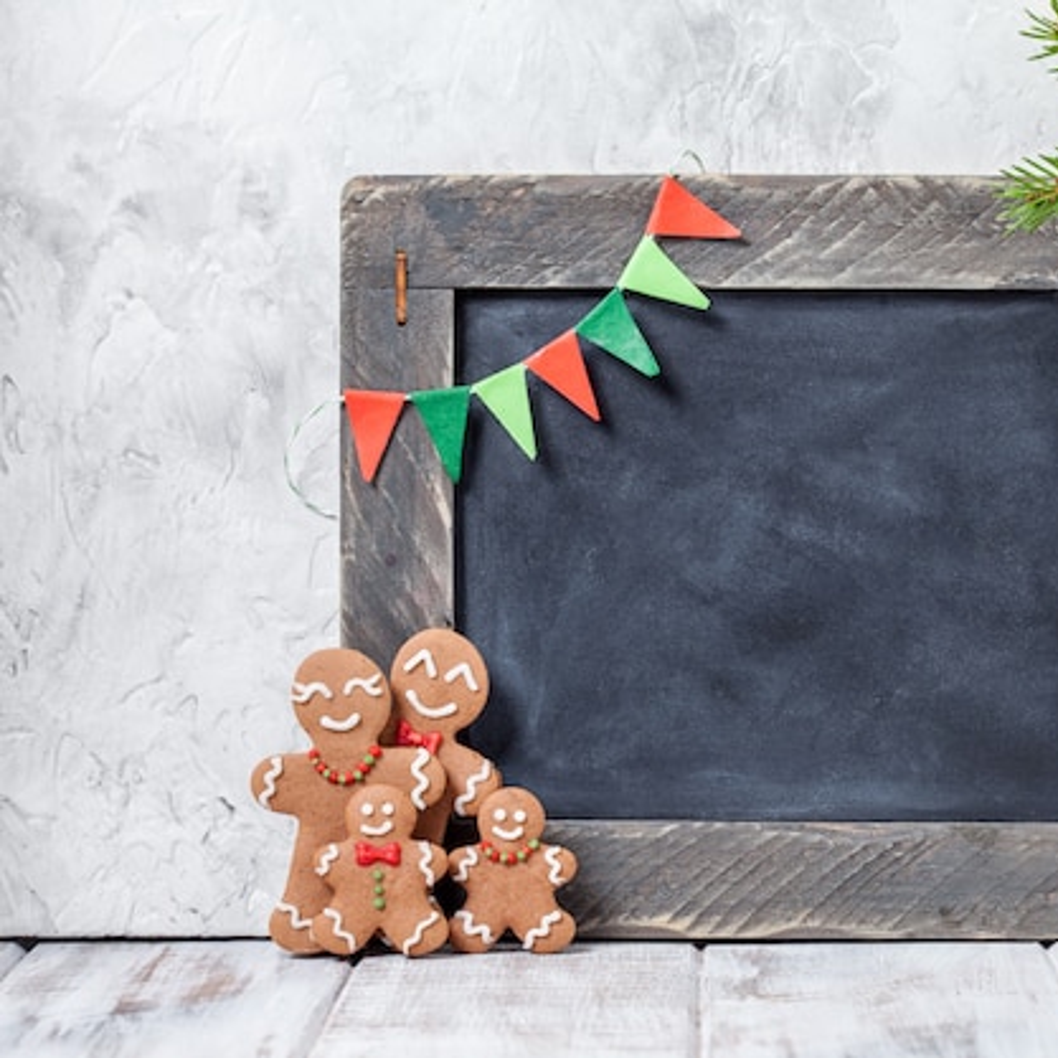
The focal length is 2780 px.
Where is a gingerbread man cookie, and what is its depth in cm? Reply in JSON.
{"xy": [333, 775], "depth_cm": 109.1}
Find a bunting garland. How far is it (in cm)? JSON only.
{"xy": [551, 353], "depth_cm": 112.3}
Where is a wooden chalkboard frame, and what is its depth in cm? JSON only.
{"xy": [835, 861], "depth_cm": 112.7}
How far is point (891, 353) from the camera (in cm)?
113.3
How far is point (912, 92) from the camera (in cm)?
114.1
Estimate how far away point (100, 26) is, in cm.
113.5
